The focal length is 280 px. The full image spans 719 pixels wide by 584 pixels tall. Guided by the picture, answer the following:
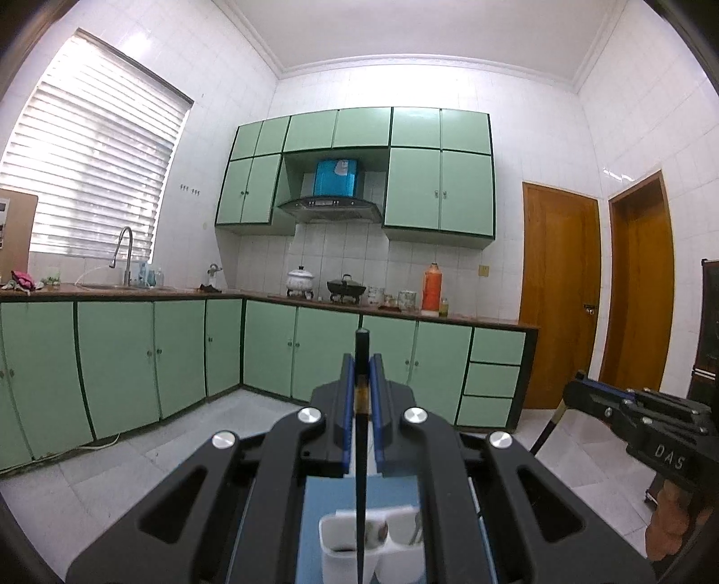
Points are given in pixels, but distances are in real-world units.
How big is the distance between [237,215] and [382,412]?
2503 mm

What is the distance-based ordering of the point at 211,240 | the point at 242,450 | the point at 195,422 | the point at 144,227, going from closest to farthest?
the point at 242,450 → the point at 195,422 → the point at 144,227 → the point at 211,240

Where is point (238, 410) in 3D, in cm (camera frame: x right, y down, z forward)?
(-86.2, 81.1, 168.7)

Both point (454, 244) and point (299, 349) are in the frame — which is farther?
point (454, 244)

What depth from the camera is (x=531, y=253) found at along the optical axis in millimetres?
2064

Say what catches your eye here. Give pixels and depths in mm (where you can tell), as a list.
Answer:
- white two-compartment utensil holder (340,562)
- black chopstick (361,493): 123 mm

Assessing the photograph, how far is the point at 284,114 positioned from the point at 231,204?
1.37 meters

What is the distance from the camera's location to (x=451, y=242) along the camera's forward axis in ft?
6.88

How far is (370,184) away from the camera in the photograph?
2.40 metres

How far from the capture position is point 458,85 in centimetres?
217.0

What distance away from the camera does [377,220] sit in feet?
7.42

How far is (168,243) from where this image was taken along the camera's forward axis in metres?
1.76

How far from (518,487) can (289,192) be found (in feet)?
8.46

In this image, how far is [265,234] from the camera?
2.58 metres

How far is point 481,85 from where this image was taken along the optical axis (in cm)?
211.4

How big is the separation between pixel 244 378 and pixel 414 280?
5.396 ft

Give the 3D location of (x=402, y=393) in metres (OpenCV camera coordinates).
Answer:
(0.015, 0.035, 0.093)

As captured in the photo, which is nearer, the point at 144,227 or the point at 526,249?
the point at 144,227
